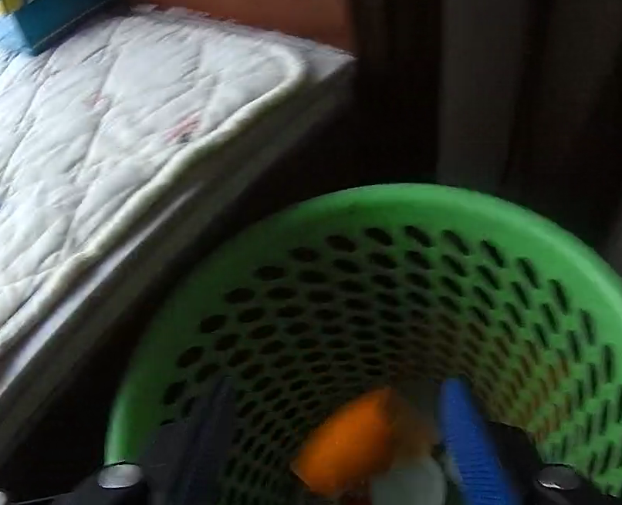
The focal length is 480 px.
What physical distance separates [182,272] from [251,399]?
113mm

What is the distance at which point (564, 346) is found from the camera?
0.242 meters

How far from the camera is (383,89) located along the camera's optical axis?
0.998 feet

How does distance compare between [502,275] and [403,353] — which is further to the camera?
[403,353]

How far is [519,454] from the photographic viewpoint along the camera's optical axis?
0.080 metres

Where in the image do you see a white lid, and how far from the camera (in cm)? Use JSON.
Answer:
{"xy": [409, 495], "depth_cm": 33.4}

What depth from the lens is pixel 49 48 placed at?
397 millimetres

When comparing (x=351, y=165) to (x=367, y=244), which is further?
(x=351, y=165)

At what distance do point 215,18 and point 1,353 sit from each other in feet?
0.944

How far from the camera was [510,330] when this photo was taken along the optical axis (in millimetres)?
286

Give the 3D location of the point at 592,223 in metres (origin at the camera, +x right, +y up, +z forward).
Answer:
(0.430, 0.046, 0.639)

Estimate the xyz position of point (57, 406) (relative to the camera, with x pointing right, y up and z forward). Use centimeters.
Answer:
(-13.4, -7.9, 21.4)

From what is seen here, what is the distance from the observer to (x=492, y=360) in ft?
1.059

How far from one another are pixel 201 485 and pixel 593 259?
0.214 m

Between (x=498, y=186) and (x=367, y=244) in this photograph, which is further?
(x=498, y=186)

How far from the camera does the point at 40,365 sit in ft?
0.650

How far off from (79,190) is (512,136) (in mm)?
614

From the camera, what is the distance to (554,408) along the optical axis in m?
0.267
